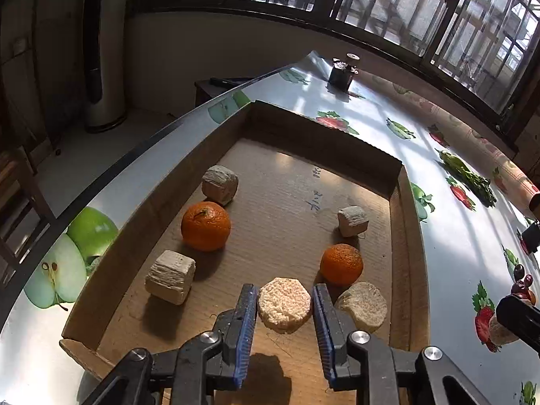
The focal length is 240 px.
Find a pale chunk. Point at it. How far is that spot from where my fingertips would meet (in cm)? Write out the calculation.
Where the fingertips would meet: pixel (284, 290), depth ≈ 13.1 cm
Pale chunk: pixel (284, 305), depth ≈ 11.2 cm
Forward = object depth - fingertip depth = 11.2 - 13.1 = -1.9 cm
Right of the fingertips ≈ 0.0 cm
Down from the fingertips ≈ 0.3 cm
Total distance = √(forward² + right² + down²) = √((-1.9)² + 0.0² + 0.3²) = 1.9 cm
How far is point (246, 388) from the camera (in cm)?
12.1
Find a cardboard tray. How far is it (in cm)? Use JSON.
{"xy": [400, 182], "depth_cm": 26.1}
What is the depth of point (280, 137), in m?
0.285
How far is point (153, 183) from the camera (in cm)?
18.2
